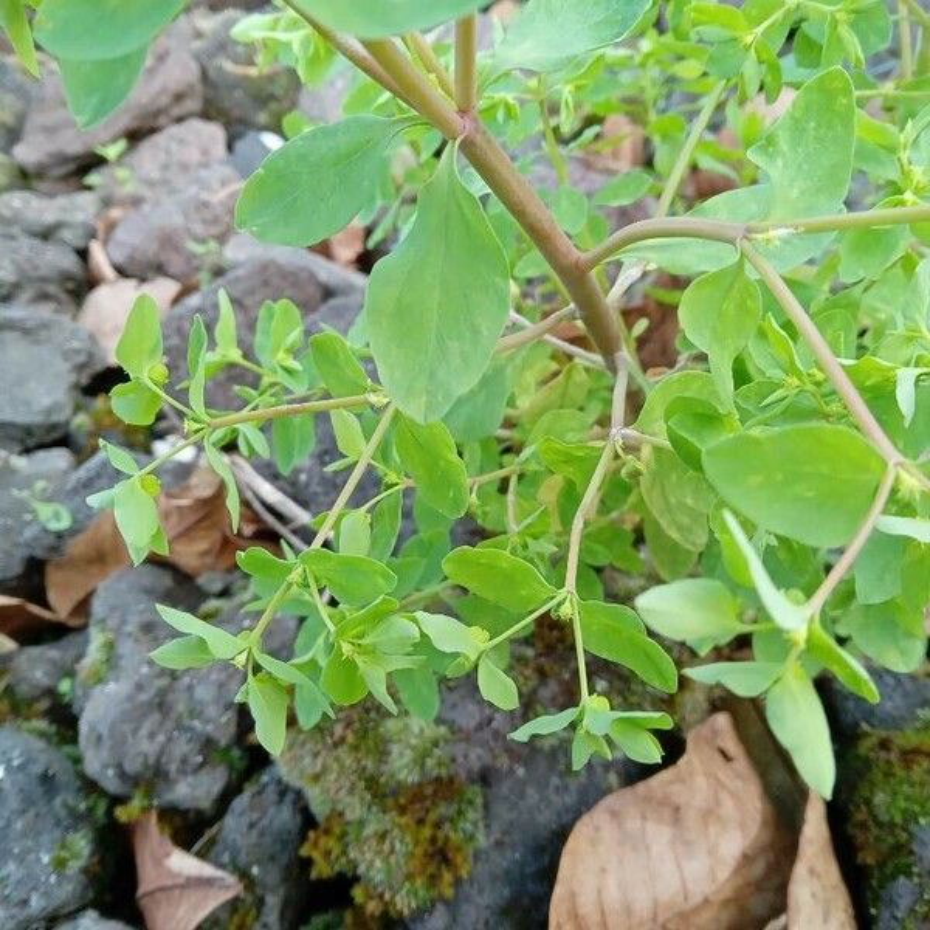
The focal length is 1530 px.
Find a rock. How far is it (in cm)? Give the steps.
Location: (151, 699)
Edge pixels: (123, 572), (182, 808)
Size in pixels = √((182 − 123)² + (808 − 572)²) = 243 px
Physical size ≈ 4.7 cm
Distance from the camera = focal length × physical size ÷ size in pixels = 1530 × 4.7 ÷ 243 = 29.6 cm
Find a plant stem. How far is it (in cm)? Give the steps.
Location: (823, 355)
Edge pixels: (746, 242), (898, 464)
Size in pixels = √((898 − 746)² + (464 − 242)²) = 269 px
Physical size ≈ 3.5 cm
Distance from the camera = focal length × physical size ÷ size in pixels = 1530 × 3.5 ÷ 269 = 19.9 cm
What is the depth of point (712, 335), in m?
0.212
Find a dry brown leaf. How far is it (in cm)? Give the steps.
Location: (679, 847)
Edge pixels: (549, 915), (769, 803)
Size in pixels = √((769 − 549)² + (915 − 803)²) = 247 px
Physical size ≈ 4.2 cm
Distance from the camera = focal length × physical size ÷ size in pixels = 1530 × 4.2 ÷ 247 = 26.0 cm
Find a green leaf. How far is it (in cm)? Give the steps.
Location: (439, 301)
Edge pixels: (420, 422), (454, 146)
Size in pixels = √((454 − 420)² + (422 − 146)²) = 278 px
Physical size ≈ 3.7 cm
Distance from the camera = focal length × physical size ÷ size in pixels = 1530 × 3.7 ÷ 278 = 20.4 cm
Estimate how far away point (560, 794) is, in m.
0.275
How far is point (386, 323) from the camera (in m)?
0.207
